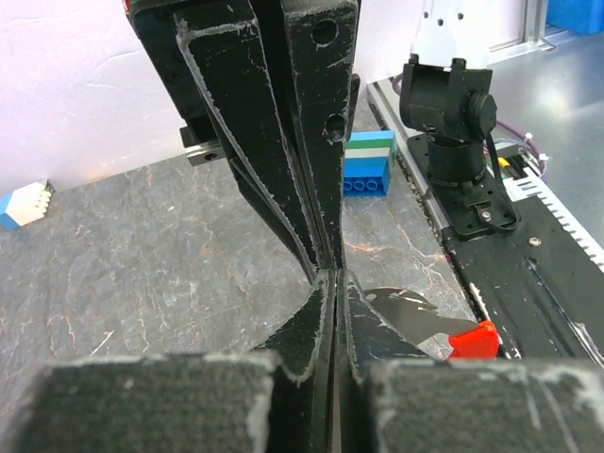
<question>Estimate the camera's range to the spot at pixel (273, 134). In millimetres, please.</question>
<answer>134 mm</answer>
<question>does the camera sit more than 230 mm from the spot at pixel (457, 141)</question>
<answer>yep</answer>
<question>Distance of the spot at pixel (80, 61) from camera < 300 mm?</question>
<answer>nope</answer>
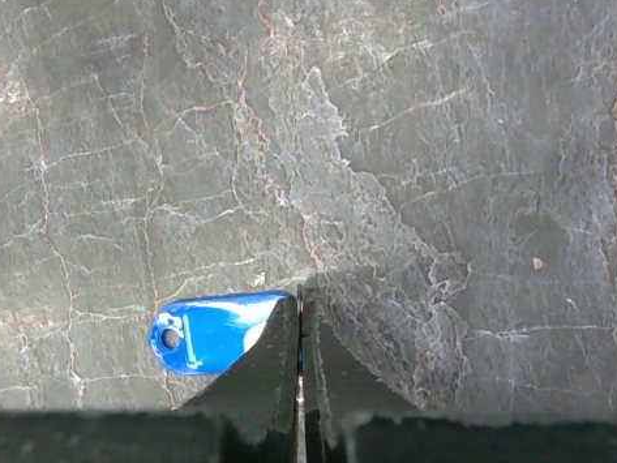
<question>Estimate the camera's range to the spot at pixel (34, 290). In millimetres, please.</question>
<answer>177 mm</answer>
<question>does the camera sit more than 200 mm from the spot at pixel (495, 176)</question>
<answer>nope</answer>
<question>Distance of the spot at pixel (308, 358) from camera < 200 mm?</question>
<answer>yep</answer>
